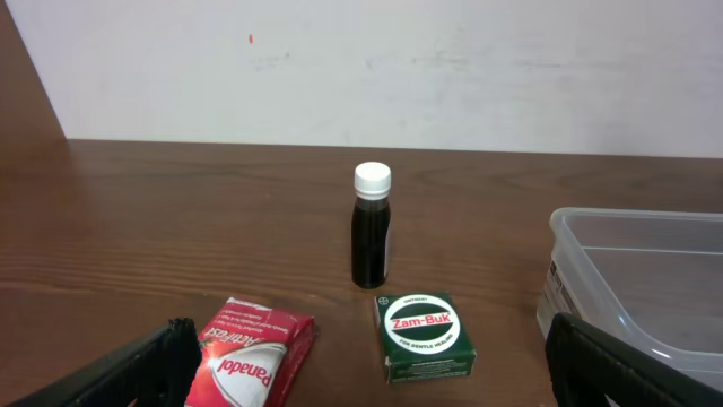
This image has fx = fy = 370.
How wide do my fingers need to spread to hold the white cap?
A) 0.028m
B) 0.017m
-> A
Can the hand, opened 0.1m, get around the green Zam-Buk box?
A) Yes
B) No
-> A
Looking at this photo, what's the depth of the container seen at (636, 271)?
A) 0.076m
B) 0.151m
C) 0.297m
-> C
